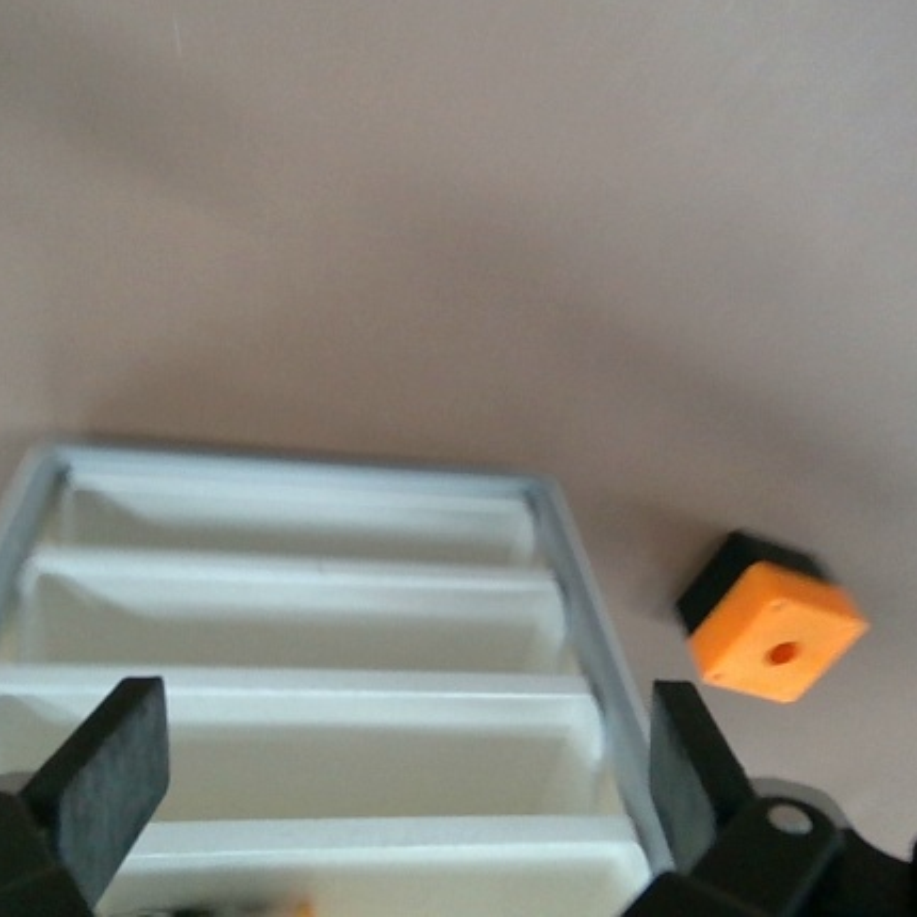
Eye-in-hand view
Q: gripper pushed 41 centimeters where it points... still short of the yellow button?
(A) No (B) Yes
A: (A)
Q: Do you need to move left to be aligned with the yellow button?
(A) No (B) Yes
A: (A)
